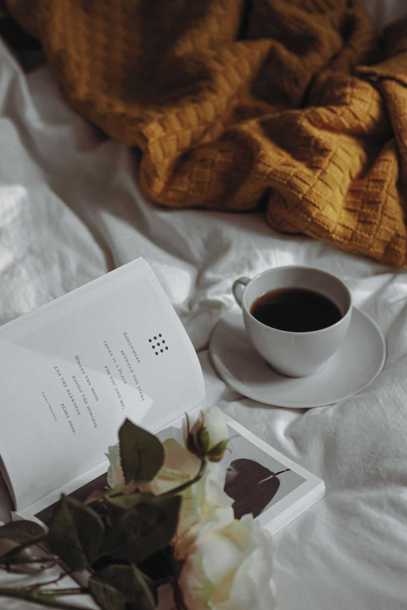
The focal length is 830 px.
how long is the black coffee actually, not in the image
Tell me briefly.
Estimated 8.1 centimeters.
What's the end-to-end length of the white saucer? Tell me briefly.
15.3 centimeters or so.
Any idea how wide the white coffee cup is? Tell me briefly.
Looks like 9.4 centimeters.
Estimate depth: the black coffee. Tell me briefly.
I'd estimate 75.1 centimeters.
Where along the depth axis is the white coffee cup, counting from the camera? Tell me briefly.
That's 69.5 centimeters.
